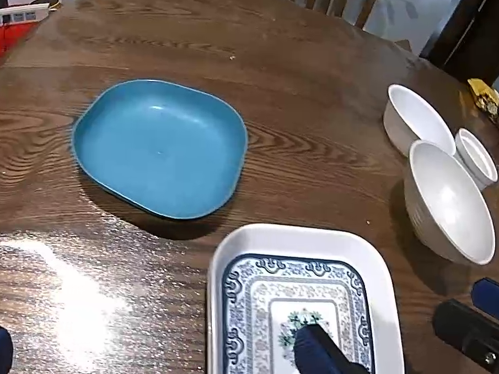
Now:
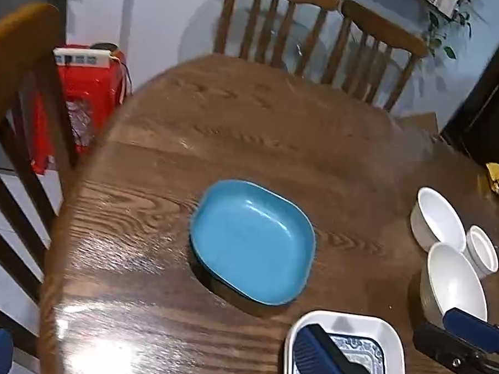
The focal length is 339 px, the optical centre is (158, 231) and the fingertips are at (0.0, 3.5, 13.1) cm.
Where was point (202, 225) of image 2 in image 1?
[91, 134]
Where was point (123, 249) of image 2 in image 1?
[2, 175]
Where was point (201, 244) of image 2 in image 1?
[90, 156]
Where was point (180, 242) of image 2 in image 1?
[68, 158]
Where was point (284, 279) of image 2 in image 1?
[207, 188]
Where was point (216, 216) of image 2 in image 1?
[116, 123]
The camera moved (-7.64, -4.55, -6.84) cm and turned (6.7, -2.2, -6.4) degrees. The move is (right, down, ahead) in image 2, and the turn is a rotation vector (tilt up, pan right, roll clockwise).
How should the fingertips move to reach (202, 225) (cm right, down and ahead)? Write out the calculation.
In image 1: (91, 134)
Lens distortion: small
With the camera's turn undone = (91, 134) rotated by (-6.7, 2.2, 6.4) degrees = (115, 170)
Shift in x = 115 - 202 = -87 px
Pixels from centre = 115 - 158 = -43 px
Depth = (focal length * move right - pixels from centre * move ahead) / shift = (339 * (-7.64) - (-43) * (-6.84)) / (-87) = (-2589.96 - 294.12) / (-87) = -2884.08 / (-87) = 33.2 cm
Right of the camera = (x - centre x) * depth / focal length = (202 - 158) * 33.2 / 339 = 4.3 cm
Down from the camera = (y - centre y) * depth / focal length = (225 - 231) * 33.2 / 339 = -0.6 cm
Offset = (right, down, depth) - fingertips = (4.3, -0.6, 33.2) - (0.0, 3.5, 13.1) = (4.3, -4.1, 20.1) cm
Would closing now pinch that exact spot? no
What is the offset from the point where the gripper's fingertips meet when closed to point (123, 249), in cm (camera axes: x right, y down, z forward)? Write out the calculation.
In image 1: (2, 175)
Lens distortion: too large to triangulate
Estimated depth: about 32.2 cm
Right of the camera = (x - centre x) * depth / focal length = (123 - 158) * 32.2 / 339 = -3.3 cm
Down from the camera = (y - centre y) * depth / focal length = (249 - 231) * 32.2 / 339 = 1.7 cm
Offset = (right, down, depth) - fingertips = (-3.3, 1.7, 32.2) - (0.0, 3.5, 13.1) = (-3.3, -1.8, 19.1) cm
Would closing now pinch that exact spot? no
